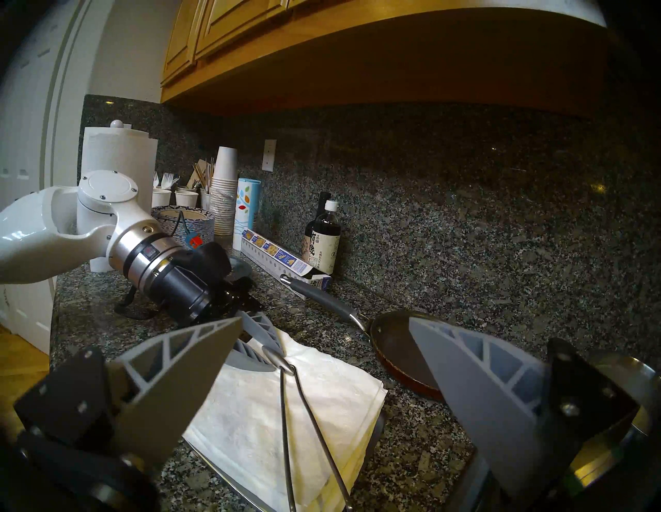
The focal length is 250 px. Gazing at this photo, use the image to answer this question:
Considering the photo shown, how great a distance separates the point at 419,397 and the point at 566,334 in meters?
0.296

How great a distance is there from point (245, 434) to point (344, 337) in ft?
0.867

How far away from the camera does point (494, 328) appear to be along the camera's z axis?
0.448 m

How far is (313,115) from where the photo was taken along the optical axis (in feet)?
2.362

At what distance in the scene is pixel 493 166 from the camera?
0.426 metres

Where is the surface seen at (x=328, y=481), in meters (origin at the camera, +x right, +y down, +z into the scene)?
(0.002, 0.167, 0.160)

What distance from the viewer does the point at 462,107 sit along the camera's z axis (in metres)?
0.448

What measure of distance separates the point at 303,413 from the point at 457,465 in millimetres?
184

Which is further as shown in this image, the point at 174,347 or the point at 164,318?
the point at 164,318

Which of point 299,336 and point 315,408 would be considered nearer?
point 315,408

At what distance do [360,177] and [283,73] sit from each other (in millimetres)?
293

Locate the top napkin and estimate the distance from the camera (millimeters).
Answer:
(274, 405), 227 millimeters

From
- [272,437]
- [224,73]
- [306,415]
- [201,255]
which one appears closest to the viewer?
[272,437]

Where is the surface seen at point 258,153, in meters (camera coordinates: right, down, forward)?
(-0.257, -0.384, 0.932)

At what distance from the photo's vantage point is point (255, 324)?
0.310 metres

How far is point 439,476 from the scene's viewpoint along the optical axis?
21.6cm

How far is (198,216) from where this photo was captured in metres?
0.735

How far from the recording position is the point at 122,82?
0.784 metres
